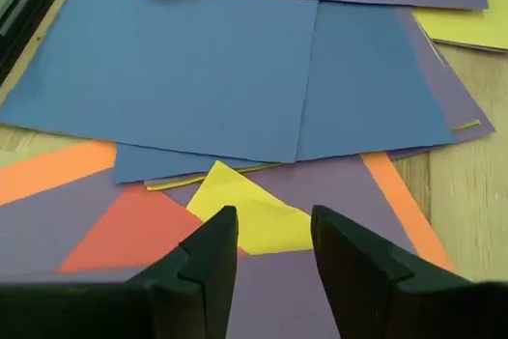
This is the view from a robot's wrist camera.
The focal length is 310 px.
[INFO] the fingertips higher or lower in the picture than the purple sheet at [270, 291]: higher
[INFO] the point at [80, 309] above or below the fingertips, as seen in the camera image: below
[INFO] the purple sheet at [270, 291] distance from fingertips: 8.9 centimetres
